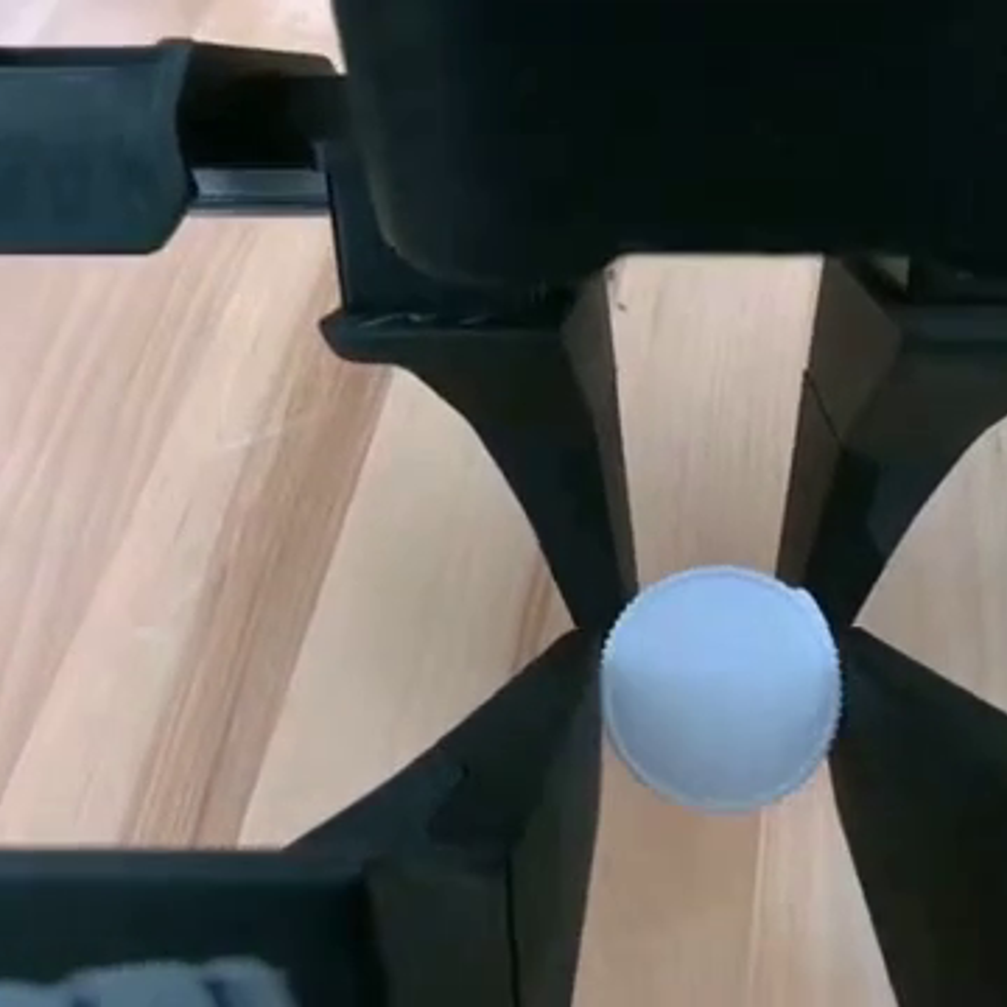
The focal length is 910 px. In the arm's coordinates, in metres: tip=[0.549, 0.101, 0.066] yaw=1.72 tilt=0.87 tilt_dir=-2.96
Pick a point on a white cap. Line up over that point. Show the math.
White cap: at (717, 647)
Going straight down, the gripper lands at: (707, 660)
Error right in the picture ~ 0.001 m
Error up in the picture ~ -0.003 m
Picture right, in the arm's axes = (cos(yaw), sin(yaw)) = (cos(1.72), sin(1.72)) = (-0.149, 0.989)
Picture up, in the arm's axes = (-sin(yaw), cos(yaw)) = (-0.989, -0.149)
Move = error right * picture right + error up * picture up = 0.001 * (-0.149, 0.989) + (-0.003) * (-0.989, -0.149) = (0.003, 0.001) m
Goal = tip + move = (0.549, 0.101) + (0.003, 0.001) = (0.552, 0.102) m
Distance to move = sqrt(0.003**2 + 0.001**2) = 0.003 m
Lined up before moving (within 0.02 m)? 0.003 < 0.02, so yes
